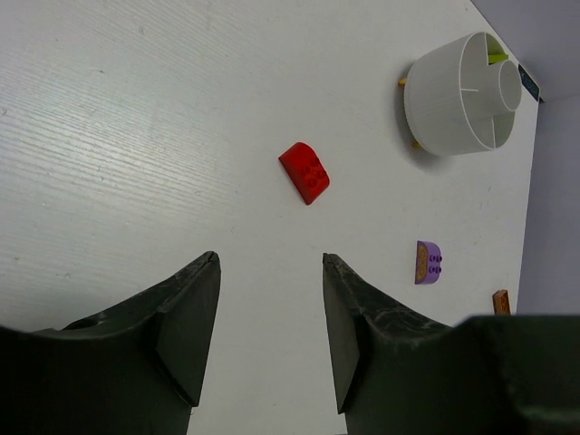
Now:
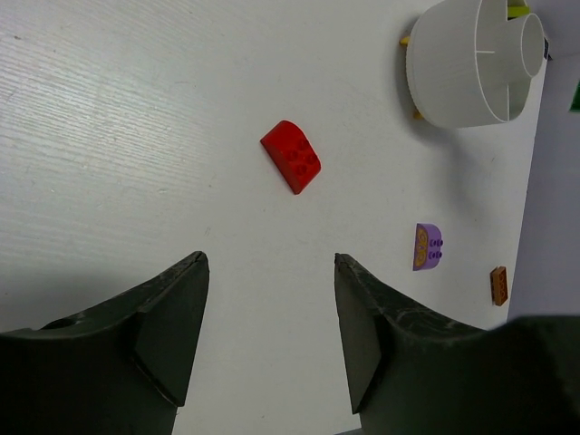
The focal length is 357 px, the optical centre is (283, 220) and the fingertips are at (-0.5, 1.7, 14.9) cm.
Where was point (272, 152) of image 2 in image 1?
[288, 168]
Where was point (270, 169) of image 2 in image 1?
[286, 182]
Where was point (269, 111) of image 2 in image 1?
[287, 134]
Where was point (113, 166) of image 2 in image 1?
[162, 170]
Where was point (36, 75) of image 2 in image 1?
[112, 99]
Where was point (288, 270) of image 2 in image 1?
[299, 271]
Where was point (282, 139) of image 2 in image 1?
[297, 156]
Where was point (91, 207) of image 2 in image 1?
[143, 202]
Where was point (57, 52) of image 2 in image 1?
[128, 82]
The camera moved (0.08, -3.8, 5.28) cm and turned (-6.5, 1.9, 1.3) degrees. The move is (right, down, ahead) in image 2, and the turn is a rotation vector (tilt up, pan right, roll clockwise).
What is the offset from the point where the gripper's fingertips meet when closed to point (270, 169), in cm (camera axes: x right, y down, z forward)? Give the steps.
In image 1: (286, 182)
Lens distortion: small
Without the rotation = (286, 182) rotated by (6.5, -1.9, -1.3) degrees = (273, 140)
Parallax in y = 140 - 169 = -29 px
Pixels from centre = 140 - 220 = -80 px
Depth = (focal length · move down - pixels from centre · move ahead) / parallax = (357 · (-3.8) - (-80) · 5.28) / (-29) = (-1356.6 - (-422.4)) / (-29) = -934.2 / (-29) = 32.2 cm
Right of the camera = (x - centre x) · depth / focal length = (270 - 283) · 32.2 / 357 = -1.2 cm
Down from the camera = (y - centre y) · depth / focal length = (169 - 220) · 32.2 / 357 = -4.6 cm
From the fingertips = (right, down, depth) - fingertips = (-1.2, -4.6, 32.2) - (-0.5, 1.7, 14.9) = (-0.7, -6.3, 17.3) cm
Between the fingers? no
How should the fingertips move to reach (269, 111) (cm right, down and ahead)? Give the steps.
In image 1: (287, 134)
Lens distortion: small
Without the rotation = (287, 134) rotated by (6.5, -1.9, -1.3) degrees = (273, 90)
Parallax in y = 90 - 111 = -21 px
Pixels from centre = 90 - 220 = -130 px
Depth = (focal length · move down - pixels from centre · move ahead) / parallax = (357 · (-3.8) - (-130) · 5.28) / (-21) = (-1356.6 - (-686.4)) / (-21) = -670.2 / (-21) = 31.9 cm
Right of the camera = (x - centre x) · depth / focal length = (269 - 283) · 31.9 / 357 = -1.3 cm
Down from the camera = (y - centre y) · depth / focal length = (111 - 220) · 31.9 / 357 = -9.7 cm
From the fingertips = (right, down, depth) - fingertips = (-1.3, -9.7, 31.9) - (-0.5, 1.7, 14.9) = (-0.8, -11.4, 17.0) cm
Between the fingers? no
